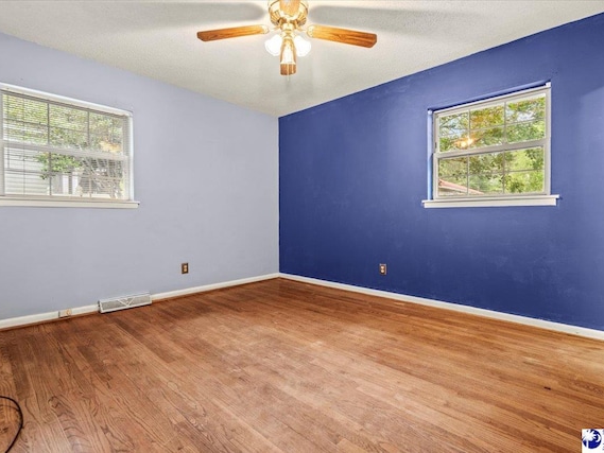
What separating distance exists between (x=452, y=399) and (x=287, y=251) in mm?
3389

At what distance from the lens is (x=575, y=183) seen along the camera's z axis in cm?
238

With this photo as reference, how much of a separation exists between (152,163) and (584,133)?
4.06 meters

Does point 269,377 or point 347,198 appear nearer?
point 269,377

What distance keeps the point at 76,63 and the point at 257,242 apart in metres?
2.79

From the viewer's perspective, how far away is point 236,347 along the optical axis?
226 cm

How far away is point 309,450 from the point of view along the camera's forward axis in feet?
4.06

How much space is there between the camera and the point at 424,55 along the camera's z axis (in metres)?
2.93

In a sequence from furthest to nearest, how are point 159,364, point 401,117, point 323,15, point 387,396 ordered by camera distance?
point 401,117
point 323,15
point 159,364
point 387,396

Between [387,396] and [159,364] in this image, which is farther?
[159,364]

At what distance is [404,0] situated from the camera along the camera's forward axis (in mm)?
2167

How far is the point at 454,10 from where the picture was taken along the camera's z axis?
226 centimetres

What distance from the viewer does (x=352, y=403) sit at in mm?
1535

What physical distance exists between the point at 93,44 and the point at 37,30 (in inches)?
14.8

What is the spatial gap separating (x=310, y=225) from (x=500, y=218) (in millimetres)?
2359

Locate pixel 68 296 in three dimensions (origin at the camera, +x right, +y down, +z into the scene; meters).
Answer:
(-2.19, 0.66, 2.99)

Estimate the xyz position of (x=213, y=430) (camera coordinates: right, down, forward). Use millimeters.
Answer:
(-384, 894, 1371)

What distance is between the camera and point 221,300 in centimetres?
353

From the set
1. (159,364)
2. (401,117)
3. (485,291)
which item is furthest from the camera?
(401,117)

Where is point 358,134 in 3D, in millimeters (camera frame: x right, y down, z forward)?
(707, -1153, 3832)

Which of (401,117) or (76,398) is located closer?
(76,398)

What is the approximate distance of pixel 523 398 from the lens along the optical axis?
1534 millimetres

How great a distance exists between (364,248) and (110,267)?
2783 millimetres
